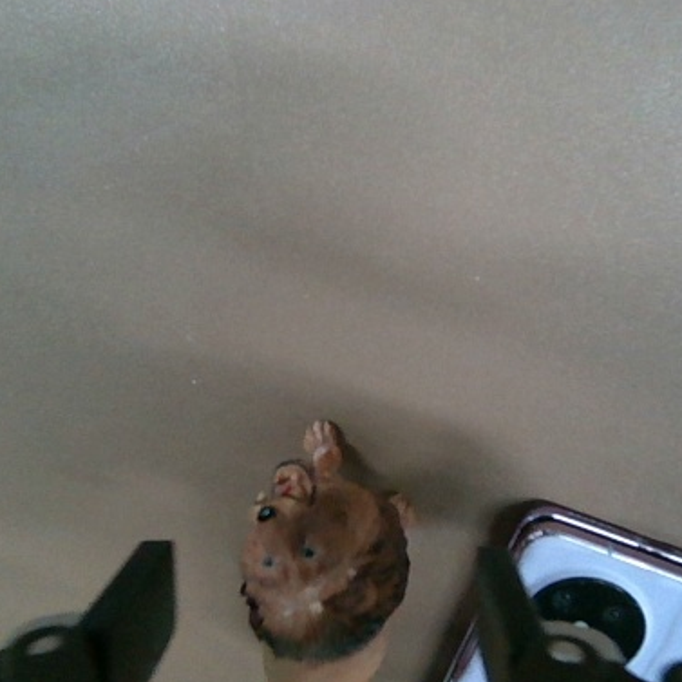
Is the phone positioned to the left of the end effector? -> no
left or right: which way does the lion statue go to reach the phone? -> right
Which vertical direction in the frame moves the gripper away from the lion statue? -> down
